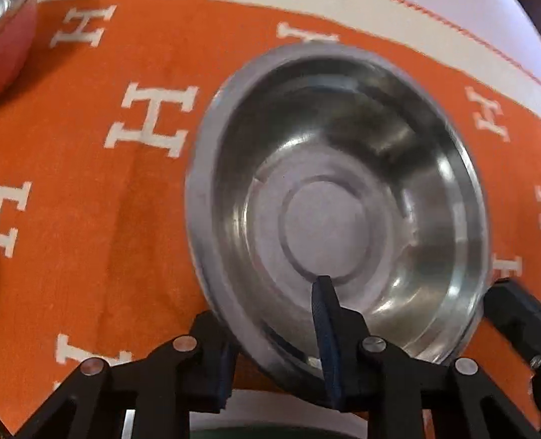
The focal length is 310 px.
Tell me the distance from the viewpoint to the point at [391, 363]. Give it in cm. I'd say 7 centimeters.
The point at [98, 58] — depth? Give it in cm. Its depth is about 16 centimeters.
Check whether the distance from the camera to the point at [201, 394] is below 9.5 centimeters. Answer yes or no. Yes
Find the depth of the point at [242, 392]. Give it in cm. It's 12 centimeters away.
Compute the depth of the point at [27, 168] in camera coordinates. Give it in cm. Estimated at 14 centimeters.
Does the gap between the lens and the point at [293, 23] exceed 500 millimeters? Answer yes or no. No
